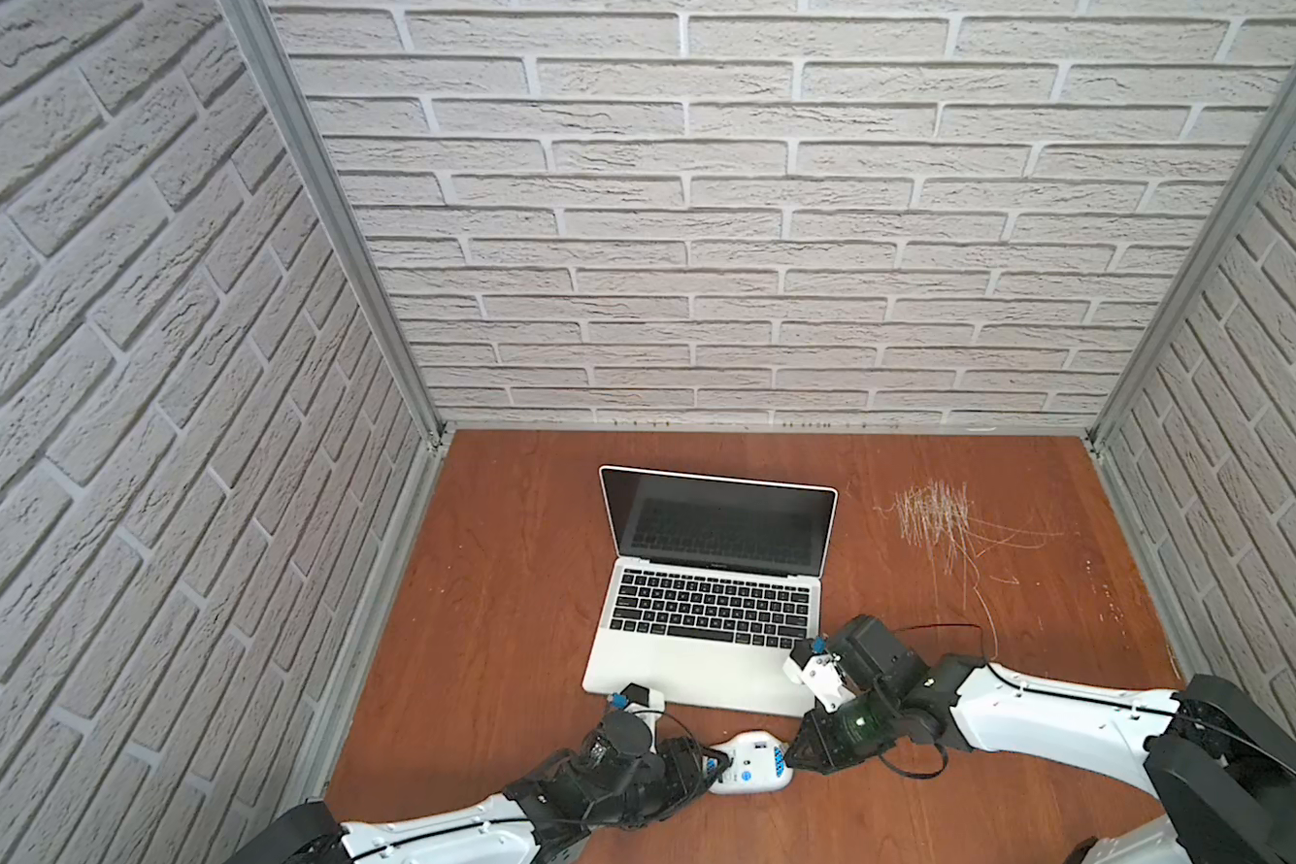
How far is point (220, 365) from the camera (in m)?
0.74
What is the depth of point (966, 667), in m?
0.65
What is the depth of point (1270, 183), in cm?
88.9
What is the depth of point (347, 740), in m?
0.90
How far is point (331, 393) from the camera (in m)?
0.96
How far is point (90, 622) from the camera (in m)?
0.60
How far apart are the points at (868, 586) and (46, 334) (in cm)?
92.3
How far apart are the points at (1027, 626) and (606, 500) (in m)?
0.62
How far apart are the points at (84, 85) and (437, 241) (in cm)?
42.8
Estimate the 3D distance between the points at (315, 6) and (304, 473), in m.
0.54
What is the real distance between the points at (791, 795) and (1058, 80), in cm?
91.0
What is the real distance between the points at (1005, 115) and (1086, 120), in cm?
10.4
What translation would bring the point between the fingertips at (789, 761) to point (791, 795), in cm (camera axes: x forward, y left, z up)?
0.7, -0.3, -4.4
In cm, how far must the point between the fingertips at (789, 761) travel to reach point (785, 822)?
7.0
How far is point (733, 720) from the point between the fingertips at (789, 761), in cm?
9.9
